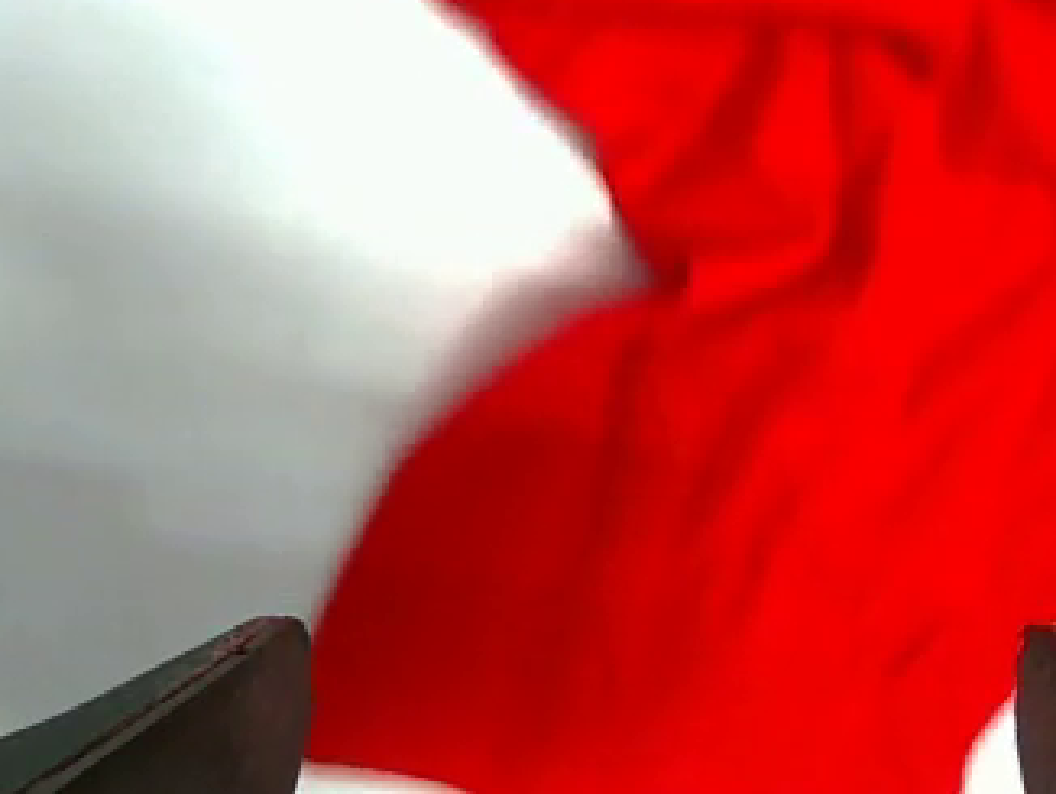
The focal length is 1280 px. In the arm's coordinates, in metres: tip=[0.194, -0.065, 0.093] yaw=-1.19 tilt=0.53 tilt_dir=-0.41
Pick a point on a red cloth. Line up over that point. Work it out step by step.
Red cloth: pixel (979, 50)
Spot straight below the gripper: (490, 389)
Gap right in the picture ≈ 0.087 m
Gap up in the picture ≈ 0.049 m
Picture right, in the arm's axes = (cos(yaw), sin(yaw)) = (cos(-1.19), sin(-1.19)) = (0.372, -0.928)
Picture up, in the arm's axes = (-sin(yaw), cos(yaw)) = (0.928, 0.372)
Move = gap right × picture right + gap up × picture up = 0.087 × (0.372, -0.928) + 0.049 × (0.928, 0.372) = (0.078, -0.063) m
Target = tip + move = (0.194, -0.065) + (0.078, -0.063) = (0.272, -0.128) m
Length of the move = √(0.078² + (-0.063)²) = 0.100 m
Lined up before the move (within 0.02 m)? 0.100 ≥ 0.02, so no
